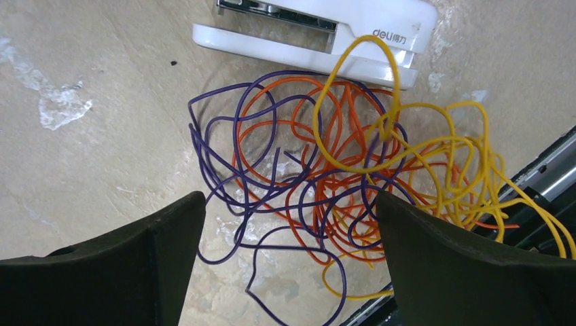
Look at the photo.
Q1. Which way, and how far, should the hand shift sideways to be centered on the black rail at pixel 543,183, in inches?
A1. Right: 6.5in

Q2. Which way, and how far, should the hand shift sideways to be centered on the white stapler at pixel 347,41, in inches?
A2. Right: 1.0in

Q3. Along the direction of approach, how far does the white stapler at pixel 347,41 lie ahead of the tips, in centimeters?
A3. ~4.0cm

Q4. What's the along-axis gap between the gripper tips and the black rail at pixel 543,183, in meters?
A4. ~0.029m

